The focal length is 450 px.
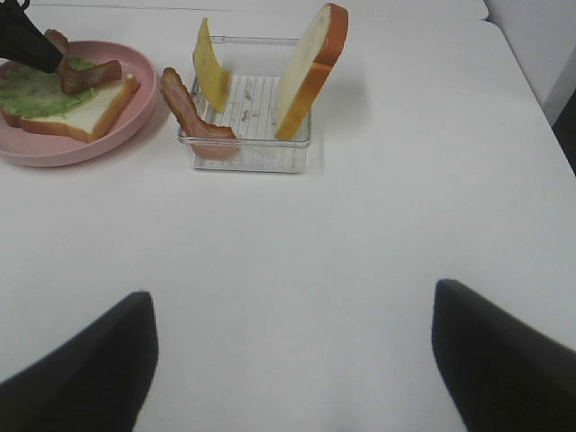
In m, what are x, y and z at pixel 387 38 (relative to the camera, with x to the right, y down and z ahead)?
(0.141, -0.230, 0.645)

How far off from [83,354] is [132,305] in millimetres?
20

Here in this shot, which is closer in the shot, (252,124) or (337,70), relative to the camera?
(252,124)

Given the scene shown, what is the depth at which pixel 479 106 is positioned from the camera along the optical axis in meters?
0.550

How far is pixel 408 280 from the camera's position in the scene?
394 millimetres

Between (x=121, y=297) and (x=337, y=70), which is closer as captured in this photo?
(x=121, y=297)

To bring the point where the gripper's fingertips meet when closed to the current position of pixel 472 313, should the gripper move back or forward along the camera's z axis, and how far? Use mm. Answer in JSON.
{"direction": "back", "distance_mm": 22}

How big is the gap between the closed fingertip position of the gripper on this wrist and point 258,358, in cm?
24.8

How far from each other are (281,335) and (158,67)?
15.92 inches

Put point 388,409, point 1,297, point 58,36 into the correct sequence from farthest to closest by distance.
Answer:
point 58,36 > point 1,297 > point 388,409

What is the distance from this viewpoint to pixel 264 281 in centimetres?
39.3

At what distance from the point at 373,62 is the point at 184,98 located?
0.282m

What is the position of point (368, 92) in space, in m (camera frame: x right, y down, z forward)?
(0.101, -0.135, 0.567)

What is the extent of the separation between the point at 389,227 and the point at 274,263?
0.117 metres

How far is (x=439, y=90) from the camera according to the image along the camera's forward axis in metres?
0.570

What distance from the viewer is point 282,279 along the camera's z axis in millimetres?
394

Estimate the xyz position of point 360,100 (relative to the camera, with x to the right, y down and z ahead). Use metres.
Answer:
(0.089, -0.123, 0.557)

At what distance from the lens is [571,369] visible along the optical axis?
0.076m

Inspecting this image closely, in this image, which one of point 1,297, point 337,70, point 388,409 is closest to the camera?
point 388,409

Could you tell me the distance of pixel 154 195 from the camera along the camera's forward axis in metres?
0.456

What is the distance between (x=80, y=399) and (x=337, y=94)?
0.522 meters

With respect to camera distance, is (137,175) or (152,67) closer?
(137,175)

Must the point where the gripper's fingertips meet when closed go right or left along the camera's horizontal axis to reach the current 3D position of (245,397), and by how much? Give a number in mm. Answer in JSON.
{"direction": "left", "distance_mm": 32}

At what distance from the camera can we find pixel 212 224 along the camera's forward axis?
43.3 centimetres

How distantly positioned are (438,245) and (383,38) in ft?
1.166

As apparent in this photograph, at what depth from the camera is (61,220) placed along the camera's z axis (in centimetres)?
43.5

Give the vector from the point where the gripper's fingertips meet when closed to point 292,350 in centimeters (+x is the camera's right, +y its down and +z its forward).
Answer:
(0.3, 8.7, 23.3)
